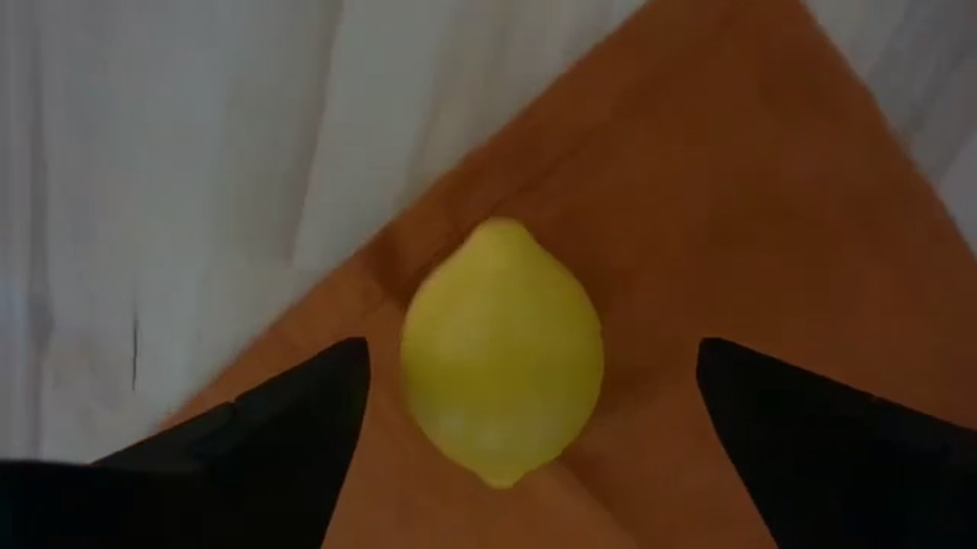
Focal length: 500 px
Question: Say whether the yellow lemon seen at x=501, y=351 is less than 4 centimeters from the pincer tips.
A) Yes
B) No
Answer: A

